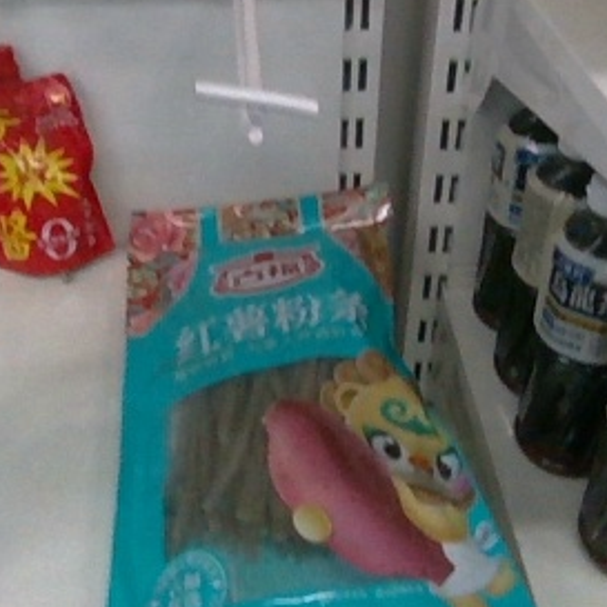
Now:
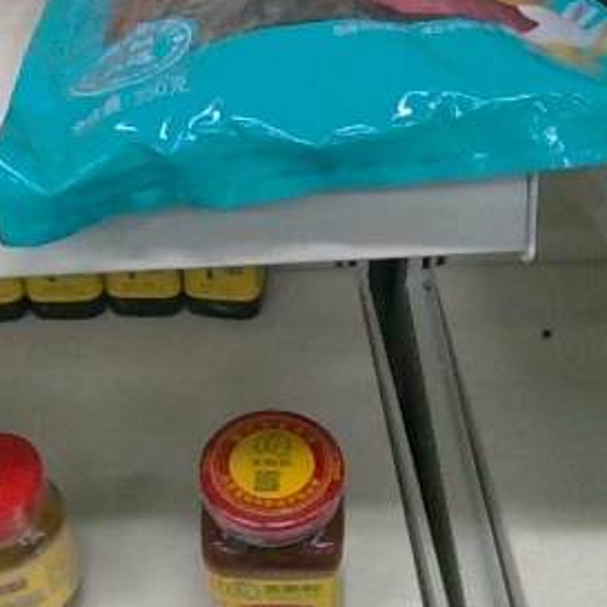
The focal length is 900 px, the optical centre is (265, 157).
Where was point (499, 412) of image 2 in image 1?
out of view
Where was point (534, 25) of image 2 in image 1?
[451, 570]
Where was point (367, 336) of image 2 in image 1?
hidden
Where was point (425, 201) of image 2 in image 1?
out of view
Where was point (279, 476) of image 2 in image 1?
out of view
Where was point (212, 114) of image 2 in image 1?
out of view
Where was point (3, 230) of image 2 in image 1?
out of view
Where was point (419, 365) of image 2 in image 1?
out of view
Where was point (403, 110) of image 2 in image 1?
out of view
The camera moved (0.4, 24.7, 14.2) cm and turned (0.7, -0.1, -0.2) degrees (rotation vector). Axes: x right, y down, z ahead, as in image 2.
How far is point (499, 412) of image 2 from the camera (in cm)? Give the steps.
In image 1: out of view, so can't triangulate
Depth by eye ≈ 57.2 cm
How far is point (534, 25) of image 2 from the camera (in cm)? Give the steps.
In image 1: (451, 570)
Lens distortion: small
Without the rotation = (451, 570) rotated by (-0.7, 0.1, 0.2) degrees = (452, 584)
Disparity in y = 584 - 25 = 559 px
Pixels from centre = 584 - 157 = 427 px
Depth = (focal length * move down - pixels from centre * move ahead) / disparity = (900 * 24.7 - 427 * 14.2) / 559 = (22230 - 6063.4) / 559 = 16166.6 / 559 = 28.9 cm
